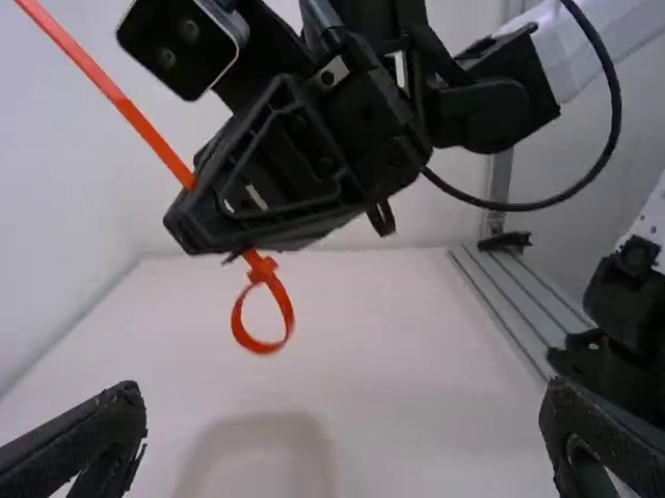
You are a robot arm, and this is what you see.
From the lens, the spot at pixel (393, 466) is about 40cm away.
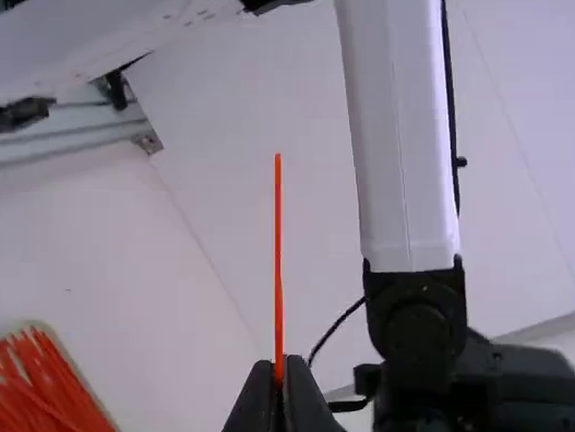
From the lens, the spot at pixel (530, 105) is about 69cm away.
